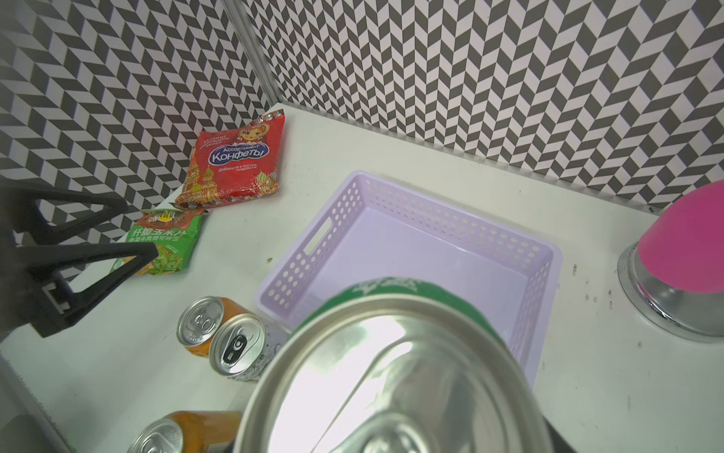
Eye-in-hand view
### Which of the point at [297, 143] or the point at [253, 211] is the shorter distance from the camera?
The point at [253, 211].

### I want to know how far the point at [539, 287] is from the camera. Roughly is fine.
33 centimeters.

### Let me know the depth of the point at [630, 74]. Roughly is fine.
35 centimeters.

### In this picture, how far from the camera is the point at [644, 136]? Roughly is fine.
39 centimeters.

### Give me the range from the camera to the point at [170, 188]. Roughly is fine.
59 centimeters.

